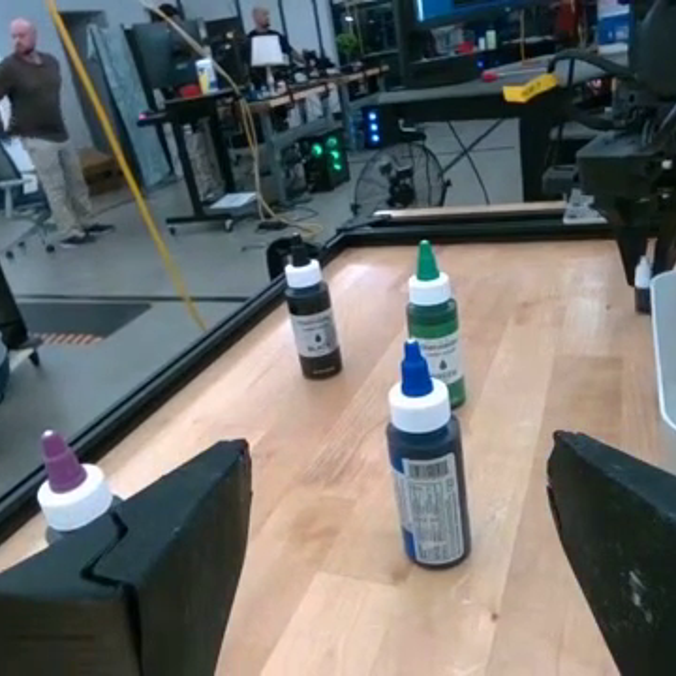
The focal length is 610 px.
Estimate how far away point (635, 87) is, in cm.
39.9
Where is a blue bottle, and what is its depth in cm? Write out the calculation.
Location: (423, 425)
Opposite edges: (391, 459), (460, 449)
Size in the image = √((460 - 391)² + (459 - 449)²) = 70 px
Real size ≈ 3.2 cm
Distance = focal length · real size / size in the image = 610 · 3.2 / 70 = 27.9 cm
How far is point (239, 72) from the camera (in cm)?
374.8
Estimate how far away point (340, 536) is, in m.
0.339
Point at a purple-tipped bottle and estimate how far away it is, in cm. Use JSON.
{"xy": [77, 498], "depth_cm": 25.2}
